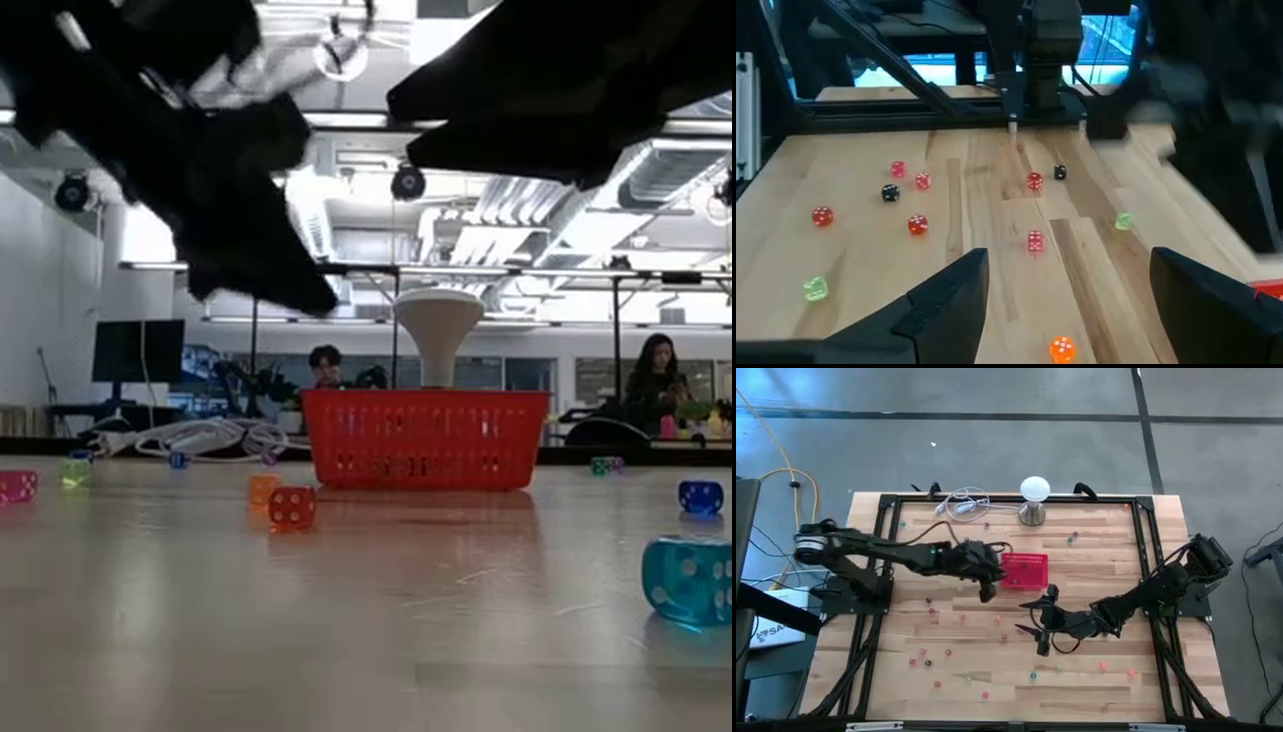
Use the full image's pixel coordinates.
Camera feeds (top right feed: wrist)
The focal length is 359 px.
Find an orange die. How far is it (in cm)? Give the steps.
Pixel: (1061, 351)
Endpoints: (1048, 352), (1076, 352)
Size in pixels = 1076 - 1048 = 28 px
True size ≈ 1.9 cm
Depth = focal length · true size / size in pixels = 359 · 1.9 / 28 = 24.4 cm
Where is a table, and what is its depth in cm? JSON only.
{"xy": [857, 265], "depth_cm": 30.5}
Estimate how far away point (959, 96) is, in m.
0.62
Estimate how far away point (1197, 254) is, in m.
0.34
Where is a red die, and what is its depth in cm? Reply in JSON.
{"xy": [1034, 240], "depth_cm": 33.4}
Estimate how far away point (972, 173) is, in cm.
43.2
